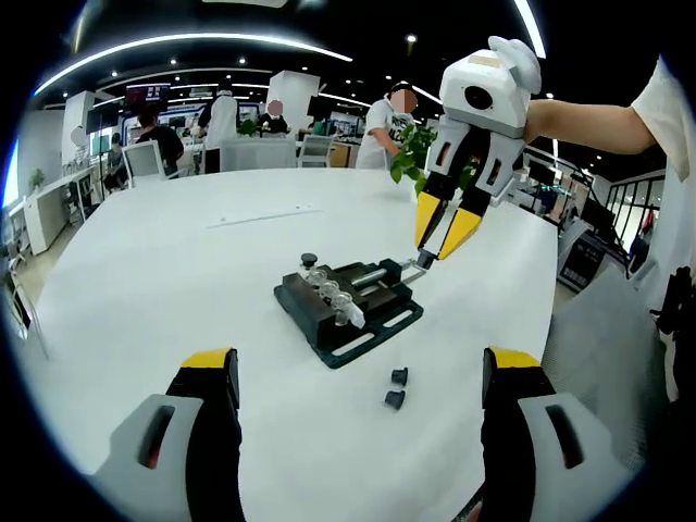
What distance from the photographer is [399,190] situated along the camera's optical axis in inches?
40.21

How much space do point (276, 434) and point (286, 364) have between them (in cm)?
7.3

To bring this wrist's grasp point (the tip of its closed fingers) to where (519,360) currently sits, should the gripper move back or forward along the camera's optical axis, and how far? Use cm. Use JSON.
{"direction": "back", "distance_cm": 3.9}

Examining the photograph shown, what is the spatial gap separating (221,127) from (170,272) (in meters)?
2.074

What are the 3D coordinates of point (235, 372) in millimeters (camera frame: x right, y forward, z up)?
(-55, 86, -55)

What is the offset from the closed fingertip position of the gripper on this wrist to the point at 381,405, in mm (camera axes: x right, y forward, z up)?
(19, 56, -75)

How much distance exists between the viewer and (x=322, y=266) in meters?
0.282

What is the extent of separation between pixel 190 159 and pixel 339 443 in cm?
322.0

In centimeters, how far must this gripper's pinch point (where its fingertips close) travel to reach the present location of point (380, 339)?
13.0

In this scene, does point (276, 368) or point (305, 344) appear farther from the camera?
point (305, 344)

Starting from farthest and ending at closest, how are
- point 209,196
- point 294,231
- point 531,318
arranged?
point 209,196
point 294,231
point 531,318

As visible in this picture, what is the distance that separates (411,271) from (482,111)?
0.942 feet

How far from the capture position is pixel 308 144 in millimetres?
2774

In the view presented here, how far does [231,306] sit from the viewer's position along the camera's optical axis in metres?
0.247

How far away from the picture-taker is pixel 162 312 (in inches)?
7.97

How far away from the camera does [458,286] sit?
0.369 metres

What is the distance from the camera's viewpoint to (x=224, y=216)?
18.72 inches

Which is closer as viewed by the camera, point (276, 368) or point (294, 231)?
point (276, 368)

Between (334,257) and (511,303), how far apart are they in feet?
1.096

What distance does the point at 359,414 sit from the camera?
160 mm

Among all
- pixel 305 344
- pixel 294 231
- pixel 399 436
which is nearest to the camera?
pixel 399 436

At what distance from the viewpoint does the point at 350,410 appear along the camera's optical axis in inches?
6.44

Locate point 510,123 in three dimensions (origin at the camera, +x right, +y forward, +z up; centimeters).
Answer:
(12.5, 13.2, 10.5)

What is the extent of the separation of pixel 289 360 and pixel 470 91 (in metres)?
0.281

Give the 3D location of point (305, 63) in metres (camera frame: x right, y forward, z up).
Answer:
(-1.103, 3.675, 4.149)

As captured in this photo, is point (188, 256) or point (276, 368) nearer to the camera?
point (276, 368)

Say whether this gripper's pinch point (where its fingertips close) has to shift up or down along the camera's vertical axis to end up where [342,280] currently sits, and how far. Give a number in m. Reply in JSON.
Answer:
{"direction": "up", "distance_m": 0.028}
